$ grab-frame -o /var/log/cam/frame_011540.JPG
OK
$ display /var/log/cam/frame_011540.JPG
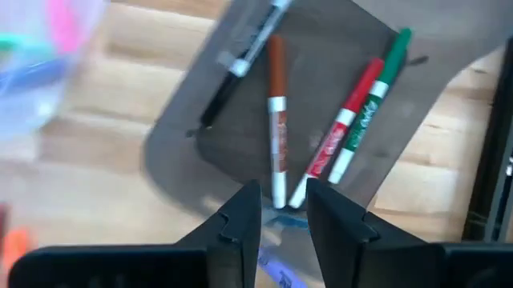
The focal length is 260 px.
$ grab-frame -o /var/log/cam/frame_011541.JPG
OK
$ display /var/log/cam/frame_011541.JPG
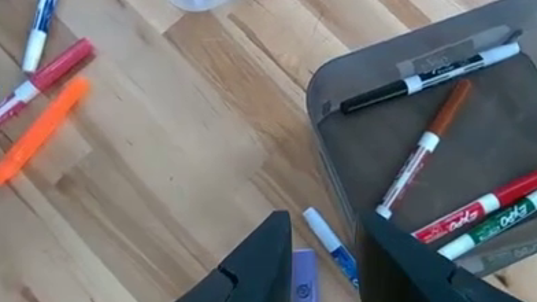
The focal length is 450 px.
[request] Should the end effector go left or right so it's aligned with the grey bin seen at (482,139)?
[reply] right
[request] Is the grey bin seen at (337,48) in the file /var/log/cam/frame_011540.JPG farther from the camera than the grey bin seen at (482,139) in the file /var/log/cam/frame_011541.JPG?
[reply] no
